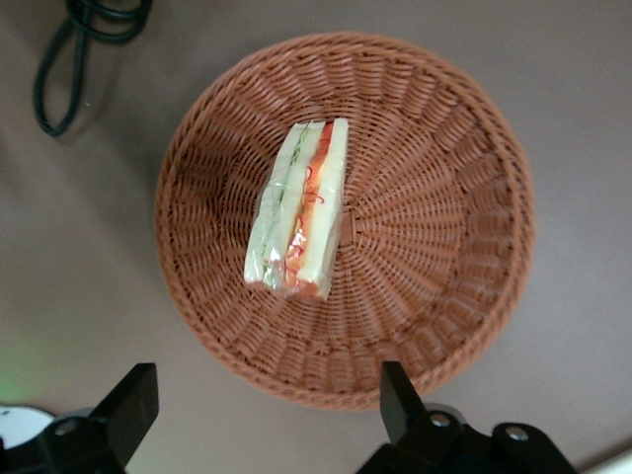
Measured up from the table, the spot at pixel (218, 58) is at 0 in.
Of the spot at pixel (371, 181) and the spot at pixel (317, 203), the spot at pixel (371, 181) is lower.
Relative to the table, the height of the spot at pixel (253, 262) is 5 in.
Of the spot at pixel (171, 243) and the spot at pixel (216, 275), the spot at pixel (171, 243) is higher.
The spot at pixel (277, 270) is 5 in above the table.
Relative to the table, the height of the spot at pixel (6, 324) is 0 in.
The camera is 14 in above the table.
